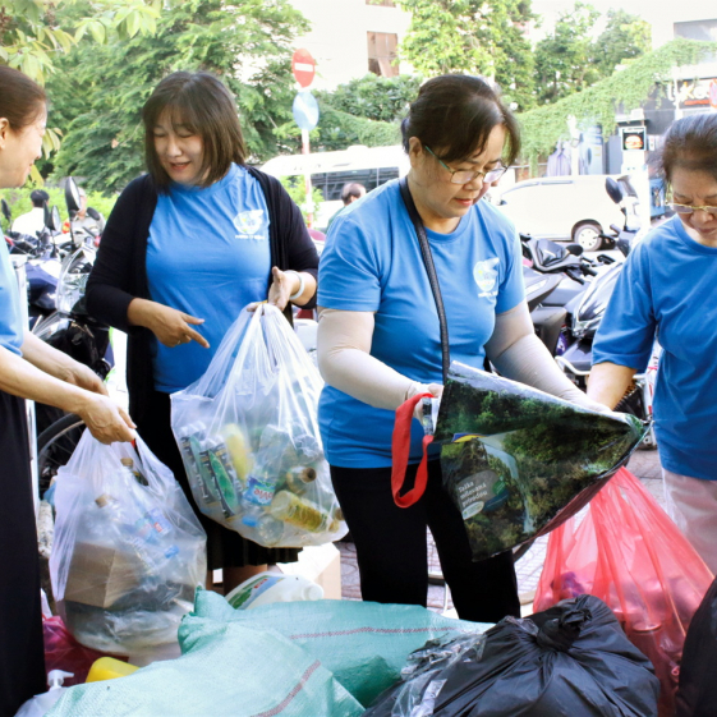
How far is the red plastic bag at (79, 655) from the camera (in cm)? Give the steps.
Opposite edges: (43, 619), (97, 659)
Physical size ~ 18.2 cm
Size in the image = sqrt((97 - 43)**2 + (659 - 619)**2) = 67 px
Focal length ~ 1000 px
Depth = focal length * physical size / size in the image = 1000 * 18.2 / 67 = 271.6 cm
